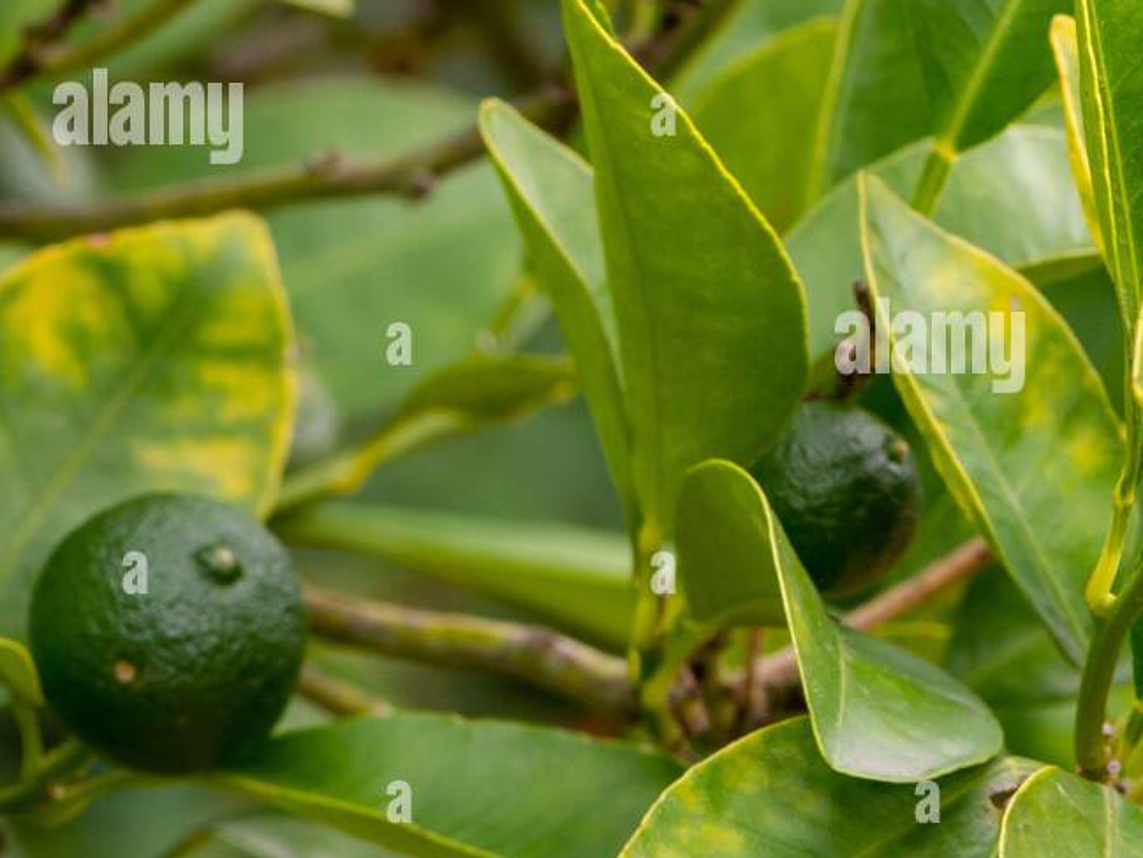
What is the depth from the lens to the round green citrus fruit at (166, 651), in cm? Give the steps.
Opposite edges: (166, 492), (166, 776)
Real size parallel to the image plane ≈ 2.6 cm
Size in the image = 776 - 492 = 284 px
Focal length ≈ 8240 px
Depth = focal length * real size / size in the image = 8240 * 2.6 / 284 = 75.4 cm
